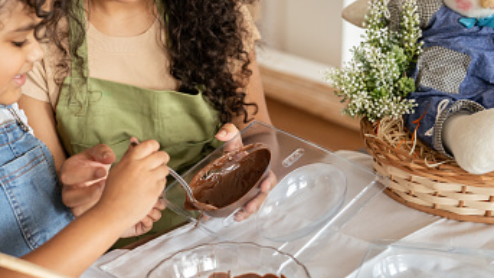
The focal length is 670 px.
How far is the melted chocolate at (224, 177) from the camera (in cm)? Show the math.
Edge pixels: (191, 205), (269, 149)
Physical size ≈ 14.5 cm
Apparent size = √((269 − 191)² + (205 − 149)²) = 96 px
Distance from the camera = focal length × physical size ÷ apparent size = 670 × 14.5 ÷ 96 = 101.2 cm
